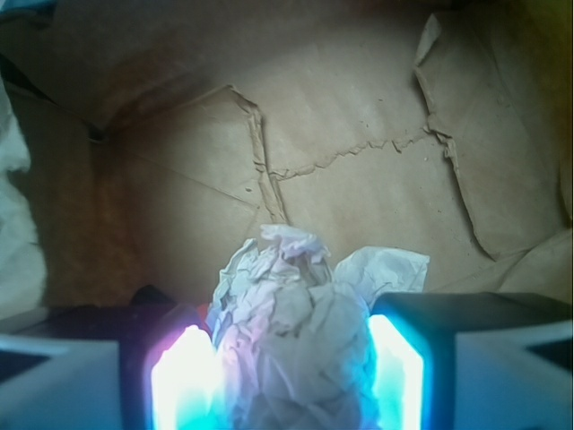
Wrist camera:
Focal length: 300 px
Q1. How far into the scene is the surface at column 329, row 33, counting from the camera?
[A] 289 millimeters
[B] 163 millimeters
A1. B

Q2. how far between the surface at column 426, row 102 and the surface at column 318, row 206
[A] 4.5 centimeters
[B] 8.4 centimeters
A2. B

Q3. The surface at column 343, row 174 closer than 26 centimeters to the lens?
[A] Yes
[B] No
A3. A

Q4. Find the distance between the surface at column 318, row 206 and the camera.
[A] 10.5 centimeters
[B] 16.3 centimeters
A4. B

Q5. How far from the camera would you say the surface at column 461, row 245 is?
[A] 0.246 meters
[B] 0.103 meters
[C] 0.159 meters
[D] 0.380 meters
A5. C

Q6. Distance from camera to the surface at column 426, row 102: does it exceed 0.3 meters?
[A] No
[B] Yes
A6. A

